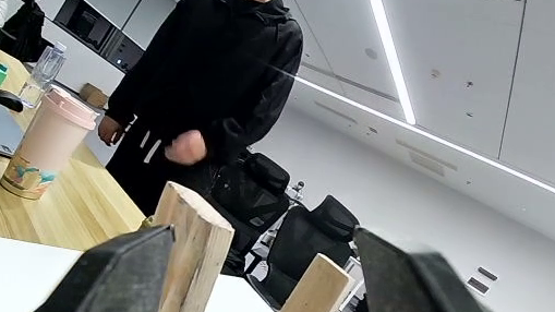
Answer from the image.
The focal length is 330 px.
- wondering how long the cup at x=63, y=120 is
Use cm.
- approximately 19.3 cm
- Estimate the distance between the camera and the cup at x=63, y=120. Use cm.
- approximately 55.9 cm
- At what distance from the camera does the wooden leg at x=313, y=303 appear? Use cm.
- approximately 26.0 cm
